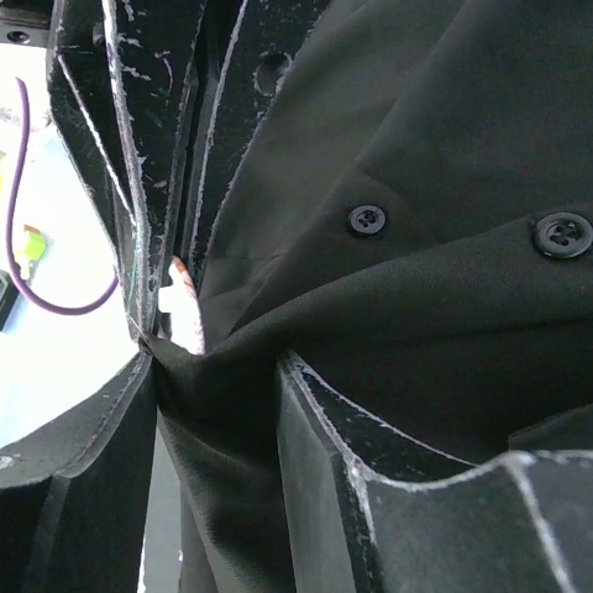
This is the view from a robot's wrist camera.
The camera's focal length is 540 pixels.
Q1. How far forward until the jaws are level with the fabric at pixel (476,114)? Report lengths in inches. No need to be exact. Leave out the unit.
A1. 4

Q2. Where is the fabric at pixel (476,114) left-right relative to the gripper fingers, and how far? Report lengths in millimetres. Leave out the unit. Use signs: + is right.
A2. 103

